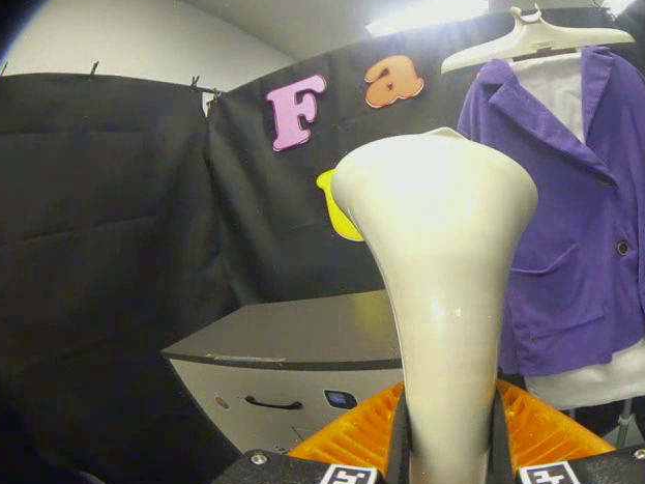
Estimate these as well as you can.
Which of the grey cabinet at <292, 360> and the spot at pixel <401, 108> is at the front, depth-wise?
=> grey cabinet at <292, 360>
depth of the garment steamer at <444, 285>
(Unit: cm) Leave out the unit.
=> 11.7
Depth-wise, the spot at pixel <330, 20> or the spot at pixel <470, 107>: which comes first?
=> spot at pixel <470, 107>
Depth-wise, which is further back, the spot at pixel <493, 353> or the purple jacket at <604, 214>?
=> purple jacket at <604, 214>
For this image, determine the depth of the white dress form at <624, 368>. (Unit: cm) Leave out the unit.
=> 34.4
Which has the lower depth value, the spot at pixel <602, 279> or the spot at pixel <579, 430>?
=> spot at pixel <579, 430>
Depth to the spot at pixel <459, 28>, please. (Unit: cm) Leave out the unit.
=> 101.4
Please compute the straight-line distance between the garment steamer at <444, 285> and the purple jacket at <604, 214>. (Unit: cm) Leave out the unit.
=> 43.8
